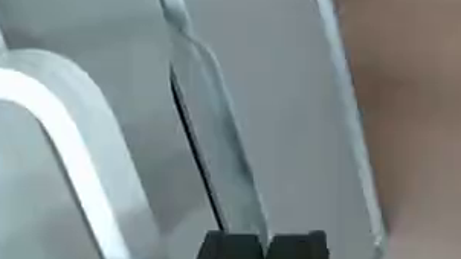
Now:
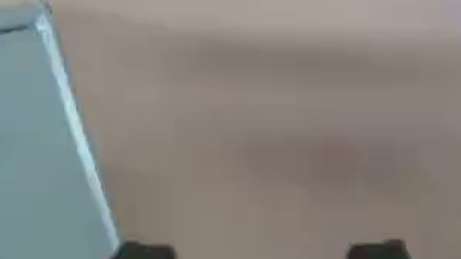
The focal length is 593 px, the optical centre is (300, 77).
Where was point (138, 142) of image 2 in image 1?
out of view
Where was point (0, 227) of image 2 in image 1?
[233, 55]
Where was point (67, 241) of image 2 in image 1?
[301, 81]
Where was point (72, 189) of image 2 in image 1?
[304, 11]
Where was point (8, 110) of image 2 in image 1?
out of view
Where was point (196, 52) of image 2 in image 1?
out of view
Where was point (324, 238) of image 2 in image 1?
out of view
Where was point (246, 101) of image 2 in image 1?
out of view
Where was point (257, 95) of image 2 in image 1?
out of view
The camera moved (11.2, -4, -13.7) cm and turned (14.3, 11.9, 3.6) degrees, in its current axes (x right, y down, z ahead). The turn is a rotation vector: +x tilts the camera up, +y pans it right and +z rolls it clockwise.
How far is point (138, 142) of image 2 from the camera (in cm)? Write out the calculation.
In image 1: out of view, so can't triangulate
Depth by eye ~ 49.6 cm
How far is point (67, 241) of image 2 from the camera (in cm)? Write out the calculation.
In image 1: (301, 81)
Lens distortion: small
With the camera's turn undone = (301, 81) rotated by (-14.3, -11.9, -3.6) degrees = (179, 239)
Shift in x = 179 - 67 = 112 px
Pixels from centre = 179 - 300 = -121 px
Depth = (focal length * move right - pixels from centre * move ahead) / shift = (593 * 11.2 - (-121) * (-13.7)) / 112 = (6641.6 - 1657.7) / 112 = 4983.9 / 112 = 44.5 cm
